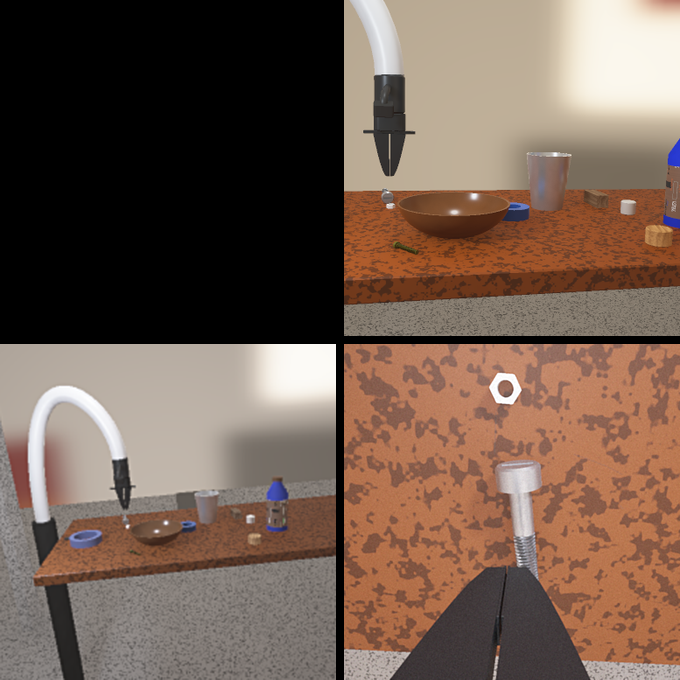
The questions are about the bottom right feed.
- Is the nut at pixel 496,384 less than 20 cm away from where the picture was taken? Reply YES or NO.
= YES
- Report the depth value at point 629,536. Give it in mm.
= 178
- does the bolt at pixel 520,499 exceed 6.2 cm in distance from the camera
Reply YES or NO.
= YES
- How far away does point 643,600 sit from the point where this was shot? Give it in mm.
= 193
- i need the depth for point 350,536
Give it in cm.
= 18.6
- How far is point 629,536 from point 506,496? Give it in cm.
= 7.5
